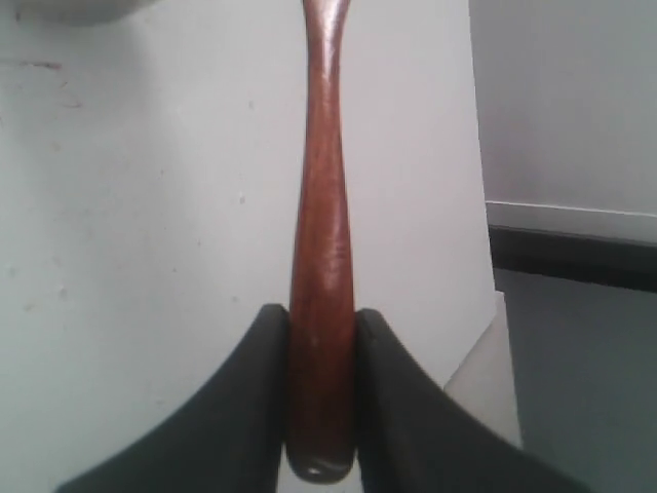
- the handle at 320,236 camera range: 0.113 m
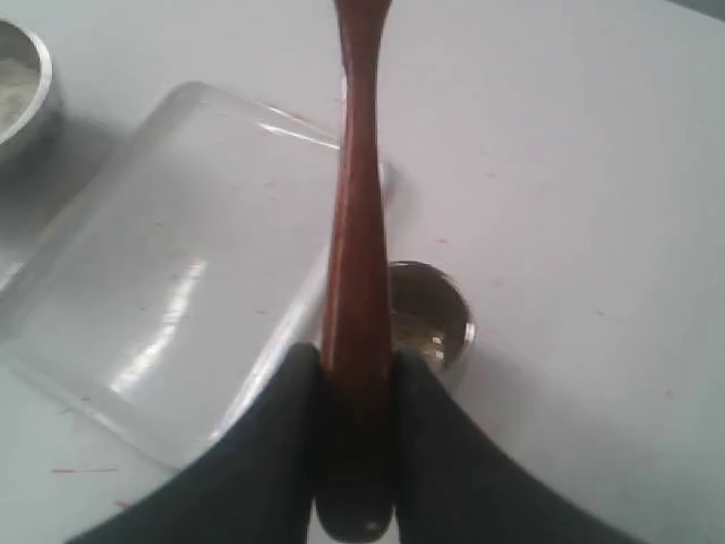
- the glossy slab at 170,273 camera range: 0.411 m
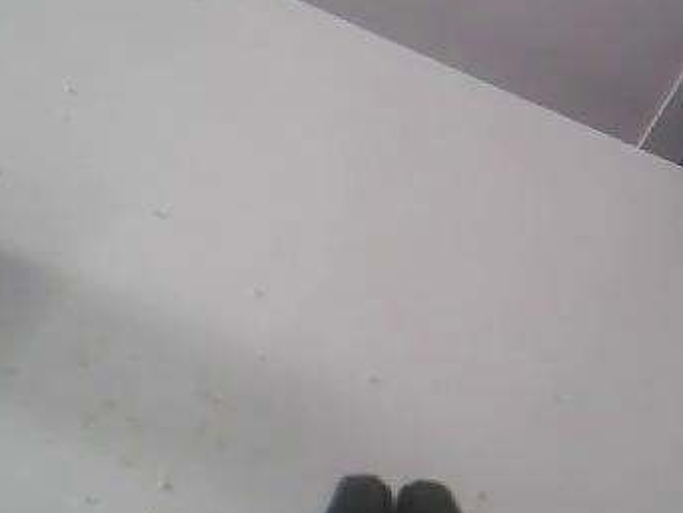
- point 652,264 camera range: 0.595 m
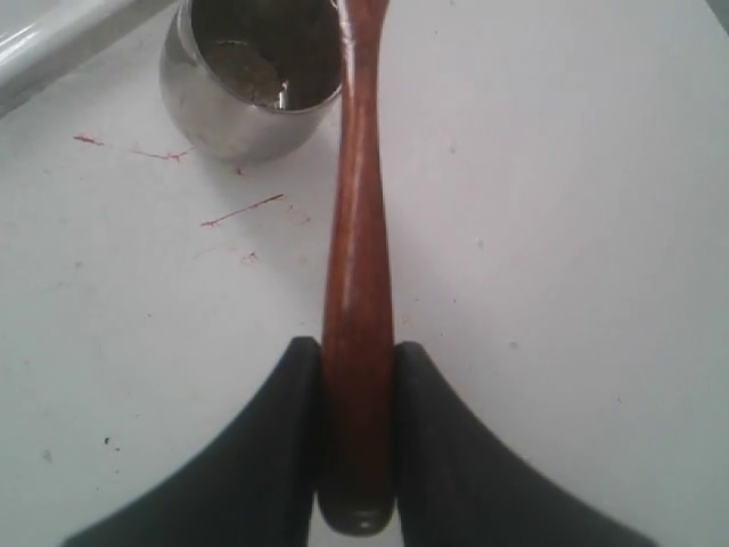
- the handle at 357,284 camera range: 0.112 m
